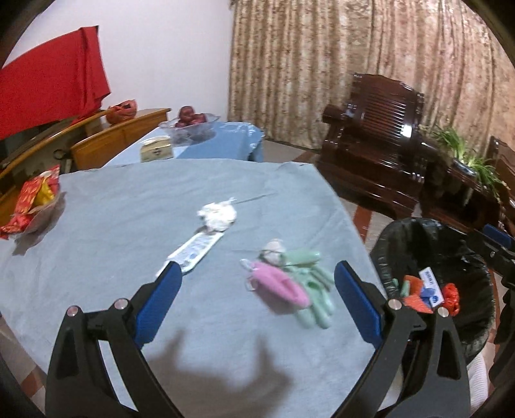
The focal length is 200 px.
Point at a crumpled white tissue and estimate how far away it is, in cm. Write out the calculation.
Pixel: (219, 213)
Opposite edges: (214, 202), (221, 231)
Span in pixels = sqrt((221 - 214)^2 + (231 - 202)^2) = 30 px
True span: about 5.5 cm
Depth = focal length * true span / span in pixels = 200 * 5.5 / 30 = 36.7 cm
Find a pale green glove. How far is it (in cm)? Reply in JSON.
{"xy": [309, 286], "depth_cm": 24.8}
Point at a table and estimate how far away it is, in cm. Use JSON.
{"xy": [128, 225], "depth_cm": 35.5}
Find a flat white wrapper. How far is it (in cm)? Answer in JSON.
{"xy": [194, 252], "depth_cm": 30.5}
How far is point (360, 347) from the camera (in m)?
0.179
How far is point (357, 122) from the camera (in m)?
1.486
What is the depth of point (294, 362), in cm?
17.8
